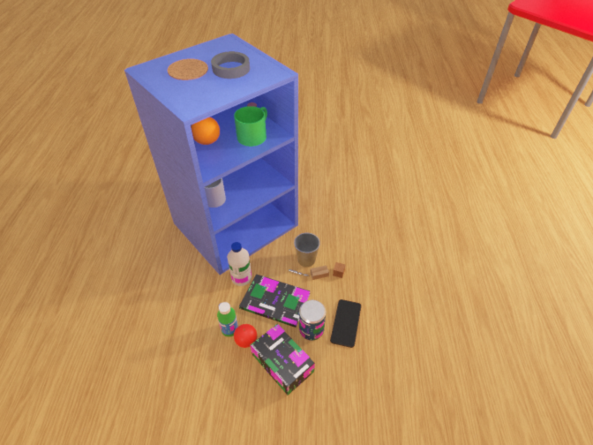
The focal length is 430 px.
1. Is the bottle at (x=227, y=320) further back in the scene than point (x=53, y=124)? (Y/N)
N
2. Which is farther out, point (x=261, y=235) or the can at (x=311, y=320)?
point (x=261, y=235)
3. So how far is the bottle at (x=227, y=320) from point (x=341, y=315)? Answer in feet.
1.1 ft
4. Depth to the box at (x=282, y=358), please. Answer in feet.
3.8 ft
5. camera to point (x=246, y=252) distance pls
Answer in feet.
4.3 ft
